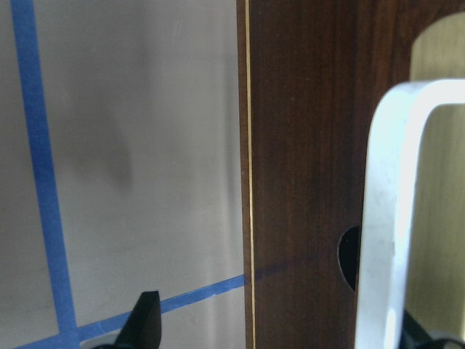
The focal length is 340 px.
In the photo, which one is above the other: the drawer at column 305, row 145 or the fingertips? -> The drawer at column 305, row 145.
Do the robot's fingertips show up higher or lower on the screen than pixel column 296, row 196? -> Lower.
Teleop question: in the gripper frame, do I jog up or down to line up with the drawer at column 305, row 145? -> Up.
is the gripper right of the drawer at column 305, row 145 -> Nope.
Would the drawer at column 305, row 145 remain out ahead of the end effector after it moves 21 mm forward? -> Yep.
